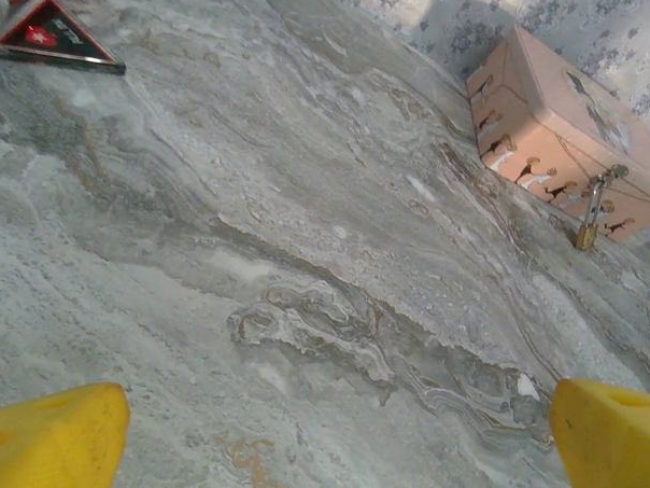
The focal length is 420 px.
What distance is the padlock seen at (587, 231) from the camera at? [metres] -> Close to 0.449 metres.
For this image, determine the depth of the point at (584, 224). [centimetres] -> The camera is 45.4 centimetres from the point at (584, 224).
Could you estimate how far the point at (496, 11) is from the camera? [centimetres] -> I'd estimate 52.3 centimetres.
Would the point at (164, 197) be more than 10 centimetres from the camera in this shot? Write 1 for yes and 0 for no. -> 1
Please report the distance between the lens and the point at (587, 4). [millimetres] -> About 510 millimetres from the camera.
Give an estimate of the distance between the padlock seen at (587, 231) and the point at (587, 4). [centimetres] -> I'd say 28.9 centimetres.
